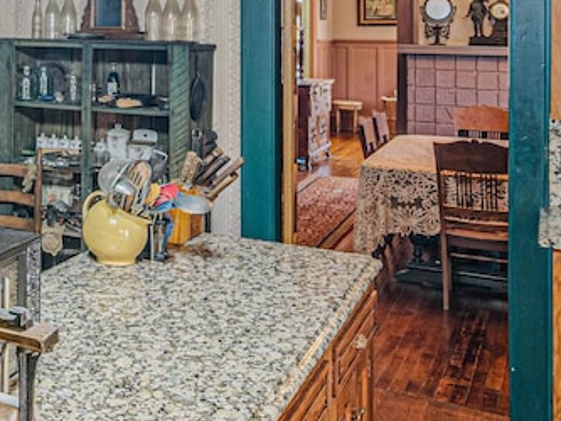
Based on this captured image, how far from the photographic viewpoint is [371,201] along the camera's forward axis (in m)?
5.44

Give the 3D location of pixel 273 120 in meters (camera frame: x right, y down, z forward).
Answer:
(-0.03, -0.38, 3.77)

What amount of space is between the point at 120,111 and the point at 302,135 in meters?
6.25

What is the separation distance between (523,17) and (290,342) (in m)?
1.98

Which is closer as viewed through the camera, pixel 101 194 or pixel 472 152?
pixel 101 194

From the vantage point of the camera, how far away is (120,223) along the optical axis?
2.31m

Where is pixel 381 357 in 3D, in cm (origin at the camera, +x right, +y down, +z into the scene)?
(50, 73, 429)

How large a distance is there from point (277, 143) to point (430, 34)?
14.4 feet

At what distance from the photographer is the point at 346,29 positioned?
13.0m

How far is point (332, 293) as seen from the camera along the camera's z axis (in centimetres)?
213

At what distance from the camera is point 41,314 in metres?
1.92

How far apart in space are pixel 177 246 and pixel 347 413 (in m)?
0.79

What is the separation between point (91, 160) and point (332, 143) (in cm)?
831

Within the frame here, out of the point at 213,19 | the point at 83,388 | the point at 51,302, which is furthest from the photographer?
the point at 213,19

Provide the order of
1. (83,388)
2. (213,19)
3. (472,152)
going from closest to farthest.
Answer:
(83,388) < (213,19) < (472,152)

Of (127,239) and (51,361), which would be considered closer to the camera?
(51,361)

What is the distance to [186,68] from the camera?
12.2ft

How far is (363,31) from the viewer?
12856 millimetres

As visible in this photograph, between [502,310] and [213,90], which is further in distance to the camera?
[502,310]

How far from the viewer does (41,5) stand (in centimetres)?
429

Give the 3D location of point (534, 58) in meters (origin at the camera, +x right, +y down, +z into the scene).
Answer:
(0.93, -0.56, 3.25)

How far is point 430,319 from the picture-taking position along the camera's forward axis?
4949 millimetres

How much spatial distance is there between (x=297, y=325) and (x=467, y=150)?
10.6ft
